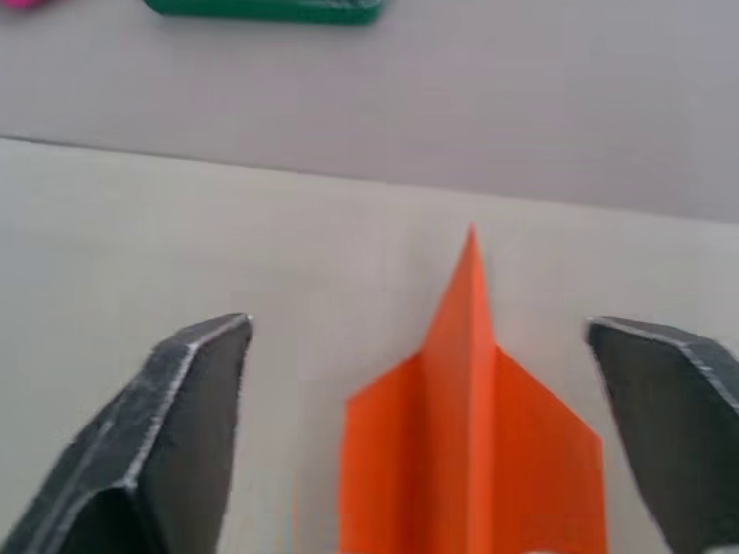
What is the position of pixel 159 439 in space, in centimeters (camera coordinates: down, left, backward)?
(1.9, 2.4, -6.4)

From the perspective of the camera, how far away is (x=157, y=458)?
0.207 ft

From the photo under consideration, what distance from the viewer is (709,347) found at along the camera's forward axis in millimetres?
74

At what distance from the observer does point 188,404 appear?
71mm

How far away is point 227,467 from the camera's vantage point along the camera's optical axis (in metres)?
0.08

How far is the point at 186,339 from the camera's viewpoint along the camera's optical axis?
80 mm

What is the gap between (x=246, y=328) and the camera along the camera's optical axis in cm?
10.3

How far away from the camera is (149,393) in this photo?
0.07 m

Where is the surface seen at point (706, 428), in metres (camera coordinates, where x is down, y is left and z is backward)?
(0.020, -0.044, -0.069)

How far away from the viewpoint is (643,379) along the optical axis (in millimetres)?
84

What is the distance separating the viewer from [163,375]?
7.1 cm
